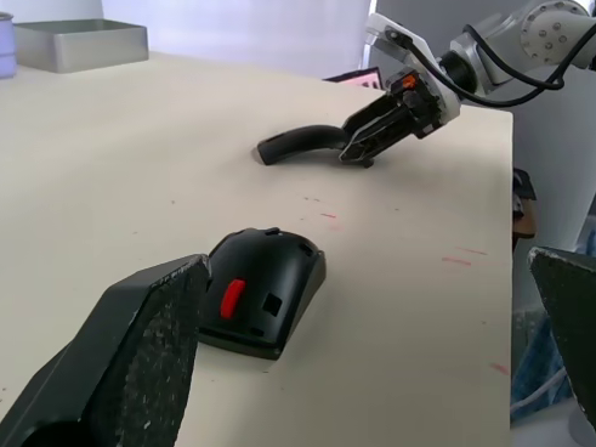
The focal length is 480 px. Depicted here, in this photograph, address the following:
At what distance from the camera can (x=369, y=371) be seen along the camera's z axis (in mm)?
212

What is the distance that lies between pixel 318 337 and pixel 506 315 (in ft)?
0.354

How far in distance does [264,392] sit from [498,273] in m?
0.174

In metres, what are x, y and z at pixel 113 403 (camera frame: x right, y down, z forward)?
(-0.024, 0.023, 0.062)

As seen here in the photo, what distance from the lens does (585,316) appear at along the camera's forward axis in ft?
0.262

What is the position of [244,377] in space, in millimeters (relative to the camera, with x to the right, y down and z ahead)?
(-22, 65, 205)

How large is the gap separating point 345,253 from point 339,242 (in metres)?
0.014

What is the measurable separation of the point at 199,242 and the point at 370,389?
5.84 inches

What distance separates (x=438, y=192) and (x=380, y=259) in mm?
128

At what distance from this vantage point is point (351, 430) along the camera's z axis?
18.3 cm

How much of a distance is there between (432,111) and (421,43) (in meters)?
0.059

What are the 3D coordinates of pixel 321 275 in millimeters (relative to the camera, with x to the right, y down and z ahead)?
(14, 29, 267)

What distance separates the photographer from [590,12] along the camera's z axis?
14.56 inches

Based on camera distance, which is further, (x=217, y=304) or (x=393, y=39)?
(x=393, y=39)

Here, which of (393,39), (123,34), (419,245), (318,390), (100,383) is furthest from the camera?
(123,34)

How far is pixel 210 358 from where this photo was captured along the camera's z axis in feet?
0.701

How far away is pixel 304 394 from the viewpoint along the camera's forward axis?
19.9 cm

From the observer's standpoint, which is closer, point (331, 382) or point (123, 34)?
point (331, 382)

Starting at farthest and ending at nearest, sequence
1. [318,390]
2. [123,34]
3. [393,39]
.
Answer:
[123,34] → [393,39] → [318,390]

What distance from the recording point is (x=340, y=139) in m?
0.444

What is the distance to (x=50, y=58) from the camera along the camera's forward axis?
689 millimetres

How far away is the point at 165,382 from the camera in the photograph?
0.079 metres

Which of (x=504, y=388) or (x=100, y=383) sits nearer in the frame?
(x=100, y=383)
